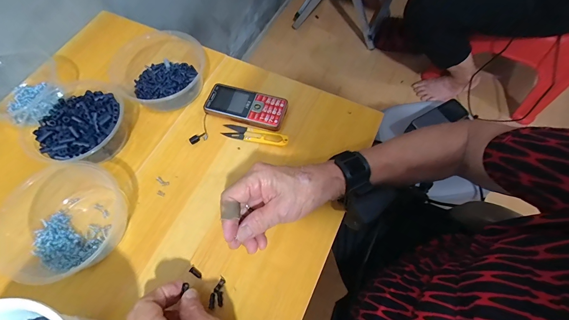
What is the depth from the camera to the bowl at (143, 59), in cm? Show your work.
Edge pixels: (108, 70), (204, 70)
Physical size parallel to the image plane: about 16.5 cm
Size in the image = 204 - 108 = 96 px
Focal length: about 280 px
Depth = focal length * physical size / size in the image = 280 * 16.5 / 96 = 48.1 cm
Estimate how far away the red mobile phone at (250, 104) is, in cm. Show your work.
Edge pixels: (208, 96), (284, 116)
Physical size parallel to the image plane: about 12.6 cm
Size in the image = sqrt((284 - 208)^2 + (116 - 96)^2) = 79 px
Depth = focal length * physical size / size in the image = 280 * 12.6 / 79 = 44.7 cm
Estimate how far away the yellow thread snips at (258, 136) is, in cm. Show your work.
Edge pixels: (221, 132), (286, 144)
Physical size parallel to the image plane: about 10.3 cm
Size in the image = sqrt((286 - 221)^2 + (144 - 132)^2) = 66 px
Depth = focal length * physical size / size in the image = 280 * 10.3 / 66 = 43.7 cm
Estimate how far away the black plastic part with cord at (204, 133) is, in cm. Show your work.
Edge pixels: (207, 114), (189, 142)
Physical size parallel to the image plane: about 5.3 cm
Size in the image = sqrt((207 - 189)^2 + (142 - 114)^2) = 33 px
Depth = focal length * physical size / size in the image = 280 * 5.3 / 33 = 45.0 cm
